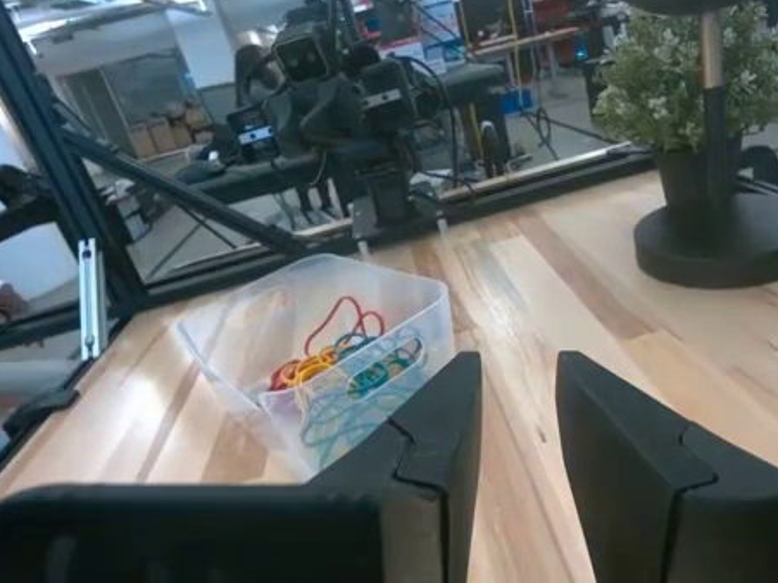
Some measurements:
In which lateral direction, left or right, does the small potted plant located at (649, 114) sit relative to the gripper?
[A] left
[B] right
B
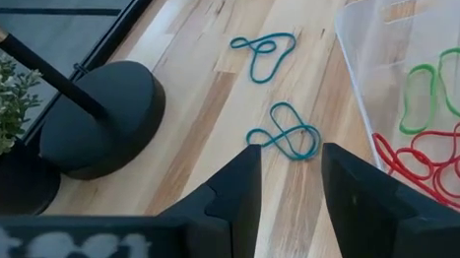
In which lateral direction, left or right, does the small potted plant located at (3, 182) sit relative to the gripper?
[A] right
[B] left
B
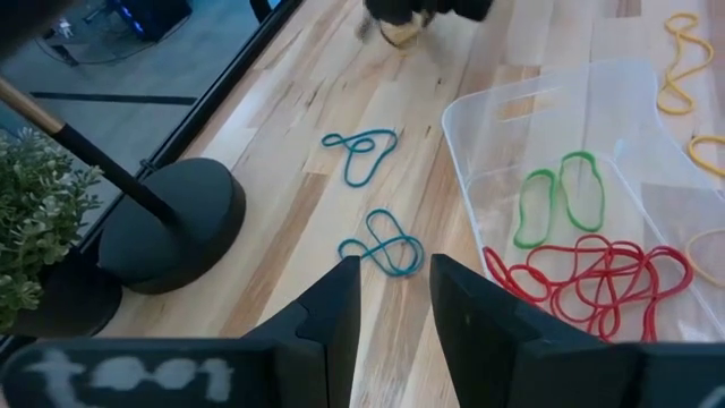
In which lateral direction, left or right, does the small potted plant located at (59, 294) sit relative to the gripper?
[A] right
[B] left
B
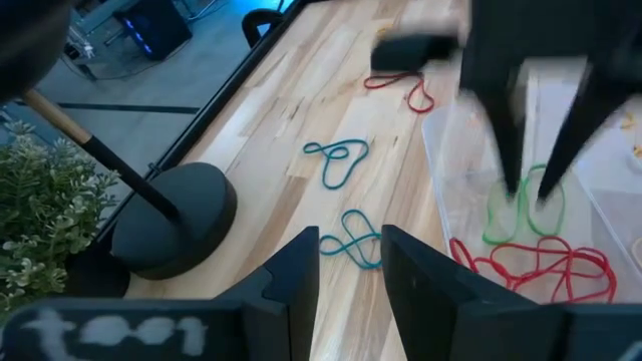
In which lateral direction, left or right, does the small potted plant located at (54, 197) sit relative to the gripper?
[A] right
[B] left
B
